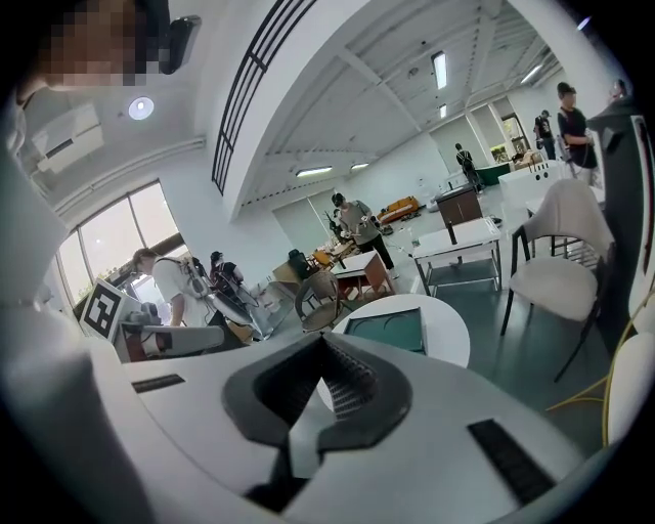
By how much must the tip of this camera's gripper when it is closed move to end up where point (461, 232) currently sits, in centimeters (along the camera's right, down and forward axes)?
(115.5, -26.2, 94.2)

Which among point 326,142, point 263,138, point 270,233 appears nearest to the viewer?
point 263,138

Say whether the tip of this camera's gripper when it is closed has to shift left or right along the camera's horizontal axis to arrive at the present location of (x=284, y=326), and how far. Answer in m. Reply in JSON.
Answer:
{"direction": "left", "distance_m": 0.724}

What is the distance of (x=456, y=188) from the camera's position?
2364 millimetres

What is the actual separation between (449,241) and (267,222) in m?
4.182

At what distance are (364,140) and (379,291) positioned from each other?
3997 millimetres

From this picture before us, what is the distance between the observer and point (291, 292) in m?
1.708

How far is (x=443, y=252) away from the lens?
3.432 feet

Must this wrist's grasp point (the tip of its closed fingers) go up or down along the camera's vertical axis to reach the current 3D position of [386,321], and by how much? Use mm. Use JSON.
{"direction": "down", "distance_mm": 145}

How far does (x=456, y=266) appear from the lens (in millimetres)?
1233

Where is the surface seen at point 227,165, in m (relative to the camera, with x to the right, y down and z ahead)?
(-1.976, -1.874, 2.555)

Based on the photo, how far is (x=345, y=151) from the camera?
144.80 inches

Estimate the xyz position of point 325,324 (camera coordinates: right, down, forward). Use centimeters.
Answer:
(0.7, 55.1, 119.9)

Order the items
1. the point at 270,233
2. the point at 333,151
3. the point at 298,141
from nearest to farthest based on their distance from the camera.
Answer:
the point at 298,141, the point at 333,151, the point at 270,233

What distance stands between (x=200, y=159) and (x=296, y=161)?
2.918m

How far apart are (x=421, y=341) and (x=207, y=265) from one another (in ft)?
13.303

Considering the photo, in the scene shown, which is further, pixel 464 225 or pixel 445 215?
pixel 445 215

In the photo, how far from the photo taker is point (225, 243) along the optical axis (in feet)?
11.101

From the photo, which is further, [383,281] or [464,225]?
[383,281]

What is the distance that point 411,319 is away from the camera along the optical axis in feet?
1.269

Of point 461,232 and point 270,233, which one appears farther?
point 270,233

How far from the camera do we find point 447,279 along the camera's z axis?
3.895 ft

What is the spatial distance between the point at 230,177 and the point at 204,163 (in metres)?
1.957

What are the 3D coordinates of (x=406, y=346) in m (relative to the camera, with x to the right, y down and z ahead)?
(0.199, 0.217, 0.321)

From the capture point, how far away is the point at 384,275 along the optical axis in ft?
6.177

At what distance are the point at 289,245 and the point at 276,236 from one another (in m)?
0.443

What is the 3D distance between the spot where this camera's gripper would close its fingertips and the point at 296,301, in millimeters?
1468
